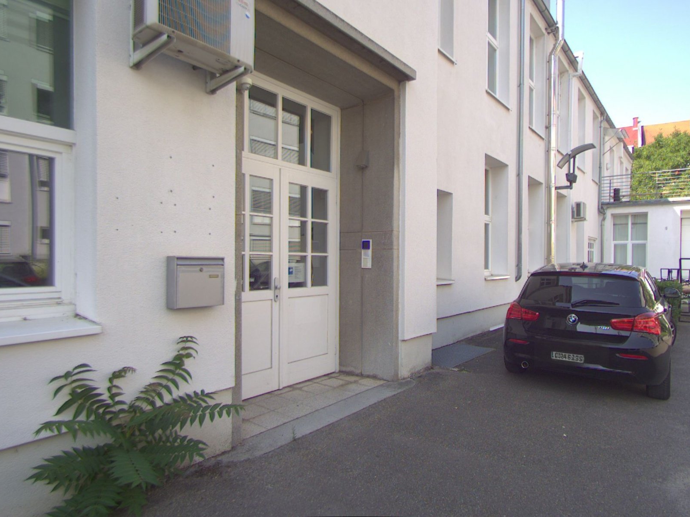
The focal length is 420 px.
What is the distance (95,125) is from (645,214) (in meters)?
20.2

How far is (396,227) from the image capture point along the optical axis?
506cm

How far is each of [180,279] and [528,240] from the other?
10.9m

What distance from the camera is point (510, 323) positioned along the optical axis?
495 cm

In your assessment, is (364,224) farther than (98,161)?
Yes

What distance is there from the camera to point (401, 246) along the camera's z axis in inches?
197

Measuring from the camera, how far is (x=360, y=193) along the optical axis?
204 inches

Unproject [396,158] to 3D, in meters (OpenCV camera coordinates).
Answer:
(0.62, -1.14, 5.02)

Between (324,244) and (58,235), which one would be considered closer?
(58,235)

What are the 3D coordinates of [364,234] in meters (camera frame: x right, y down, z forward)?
(0.24, -0.28, 5.19)

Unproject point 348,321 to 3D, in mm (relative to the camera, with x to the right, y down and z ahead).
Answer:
(43, 758, 5320)

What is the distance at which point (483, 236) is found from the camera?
971 cm

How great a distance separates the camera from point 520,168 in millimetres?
10227

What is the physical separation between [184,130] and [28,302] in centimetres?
137

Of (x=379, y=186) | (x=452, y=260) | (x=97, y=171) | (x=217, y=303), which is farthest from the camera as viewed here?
(x=452, y=260)

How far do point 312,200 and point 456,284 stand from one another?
333 cm

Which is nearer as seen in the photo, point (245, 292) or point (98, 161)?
point (98, 161)

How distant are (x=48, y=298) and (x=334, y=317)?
325 cm

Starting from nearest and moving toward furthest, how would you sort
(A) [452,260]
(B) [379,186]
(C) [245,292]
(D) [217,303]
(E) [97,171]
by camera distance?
(E) [97,171] → (D) [217,303] → (C) [245,292] → (B) [379,186] → (A) [452,260]

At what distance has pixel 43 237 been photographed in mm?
2600

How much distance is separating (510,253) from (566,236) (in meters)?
5.18

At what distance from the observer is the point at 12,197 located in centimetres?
252

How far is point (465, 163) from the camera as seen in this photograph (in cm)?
764
